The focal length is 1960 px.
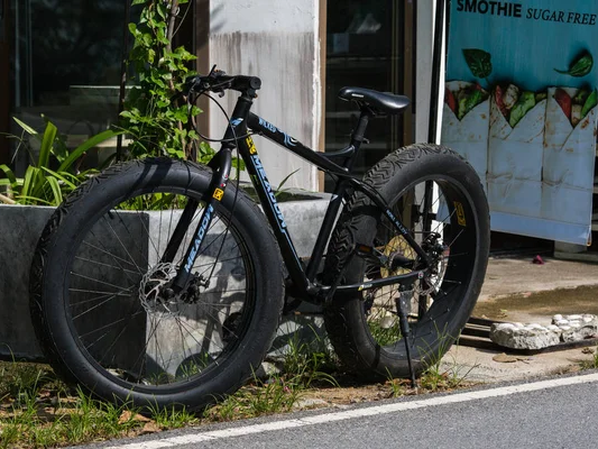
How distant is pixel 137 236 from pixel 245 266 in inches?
22.3

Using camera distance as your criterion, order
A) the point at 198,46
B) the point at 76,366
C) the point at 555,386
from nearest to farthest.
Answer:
the point at 76,366 → the point at 555,386 → the point at 198,46

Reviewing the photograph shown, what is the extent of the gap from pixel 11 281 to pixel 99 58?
3.73 metres

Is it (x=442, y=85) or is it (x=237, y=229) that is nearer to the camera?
(x=237, y=229)

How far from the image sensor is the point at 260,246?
27.2ft

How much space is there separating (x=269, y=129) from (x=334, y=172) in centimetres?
48

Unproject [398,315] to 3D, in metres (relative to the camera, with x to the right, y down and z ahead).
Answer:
(0.47, 0.43, 9.29)

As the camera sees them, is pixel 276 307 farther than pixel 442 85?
No

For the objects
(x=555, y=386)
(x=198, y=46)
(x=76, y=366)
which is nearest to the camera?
(x=76, y=366)

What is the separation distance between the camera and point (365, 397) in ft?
29.2

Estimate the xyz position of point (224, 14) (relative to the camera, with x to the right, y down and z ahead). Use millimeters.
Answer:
(-462, -1313, 12265)

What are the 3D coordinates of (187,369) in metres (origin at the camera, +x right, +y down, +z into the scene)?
(-0.50, 0.66, 8.89)

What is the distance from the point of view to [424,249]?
31.8 ft

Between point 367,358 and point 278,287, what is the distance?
2.55 ft

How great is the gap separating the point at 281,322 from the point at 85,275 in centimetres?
97

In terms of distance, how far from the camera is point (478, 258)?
997 cm

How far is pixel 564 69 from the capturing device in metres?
11.8

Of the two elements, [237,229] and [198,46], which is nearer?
[237,229]

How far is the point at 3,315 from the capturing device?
9257 millimetres

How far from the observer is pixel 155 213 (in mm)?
8670

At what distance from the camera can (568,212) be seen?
12184mm

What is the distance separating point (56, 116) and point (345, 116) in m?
2.39

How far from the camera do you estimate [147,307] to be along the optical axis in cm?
808
